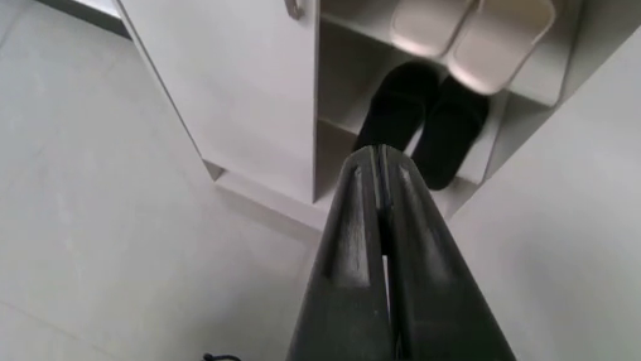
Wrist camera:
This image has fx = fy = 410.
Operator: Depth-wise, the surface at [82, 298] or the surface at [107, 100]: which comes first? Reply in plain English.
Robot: It's the surface at [82, 298].
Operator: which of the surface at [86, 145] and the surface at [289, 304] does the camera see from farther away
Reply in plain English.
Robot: The surface at [86, 145] is deeper.
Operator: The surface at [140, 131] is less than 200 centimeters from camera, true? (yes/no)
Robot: yes
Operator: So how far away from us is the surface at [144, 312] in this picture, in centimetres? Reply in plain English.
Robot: It's 90.1 centimeters away.
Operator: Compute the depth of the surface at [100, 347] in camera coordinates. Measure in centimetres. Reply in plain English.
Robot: It's 88.6 centimeters away.
